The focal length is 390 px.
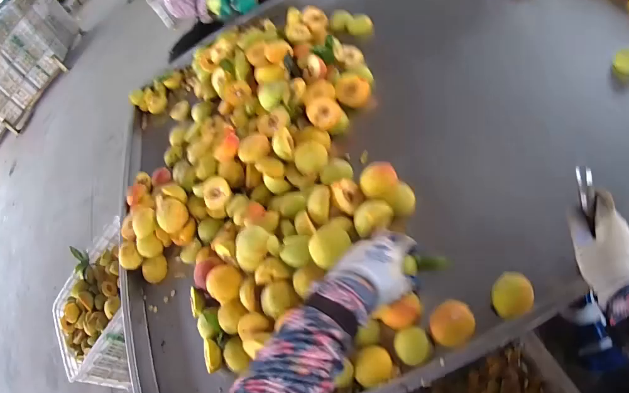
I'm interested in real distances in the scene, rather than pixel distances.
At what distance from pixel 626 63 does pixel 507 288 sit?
530 millimetres

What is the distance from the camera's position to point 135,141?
3.776 feet

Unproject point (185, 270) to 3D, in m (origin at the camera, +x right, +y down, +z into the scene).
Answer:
(-0.283, 0.155, 0.794)

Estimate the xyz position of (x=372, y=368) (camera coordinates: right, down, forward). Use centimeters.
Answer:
(7.3, 24.2, 50.5)

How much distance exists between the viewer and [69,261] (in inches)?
71.61

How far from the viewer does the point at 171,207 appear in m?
0.785

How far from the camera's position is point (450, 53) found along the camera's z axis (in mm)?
798

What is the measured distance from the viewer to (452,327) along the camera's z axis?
0.475 m

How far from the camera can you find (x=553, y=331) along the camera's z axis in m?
0.809

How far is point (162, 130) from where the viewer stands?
1208 mm

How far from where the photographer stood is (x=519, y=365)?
0.735m

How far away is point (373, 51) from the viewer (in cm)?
89.0

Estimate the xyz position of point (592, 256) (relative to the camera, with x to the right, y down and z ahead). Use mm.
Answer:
(323, 73, 367)
